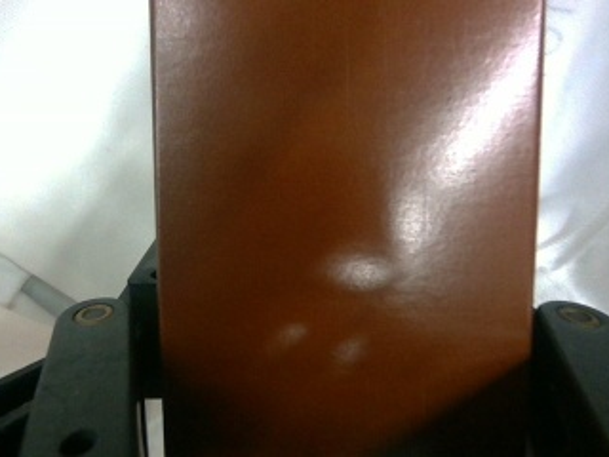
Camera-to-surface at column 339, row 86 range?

Around 6.5 centimetres.

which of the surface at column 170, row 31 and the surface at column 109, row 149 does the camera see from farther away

The surface at column 109, row 149.

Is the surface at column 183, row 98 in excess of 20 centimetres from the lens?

Nope.

